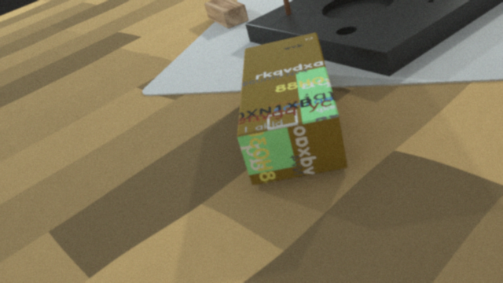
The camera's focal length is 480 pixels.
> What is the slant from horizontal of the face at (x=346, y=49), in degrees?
89°
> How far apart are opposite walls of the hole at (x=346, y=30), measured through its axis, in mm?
14 mm
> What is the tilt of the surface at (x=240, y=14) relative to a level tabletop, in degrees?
90°
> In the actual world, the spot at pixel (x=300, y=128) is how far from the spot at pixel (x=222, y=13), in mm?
250 mm
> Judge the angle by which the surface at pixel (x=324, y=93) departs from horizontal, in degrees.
0°
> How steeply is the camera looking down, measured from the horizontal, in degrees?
31°
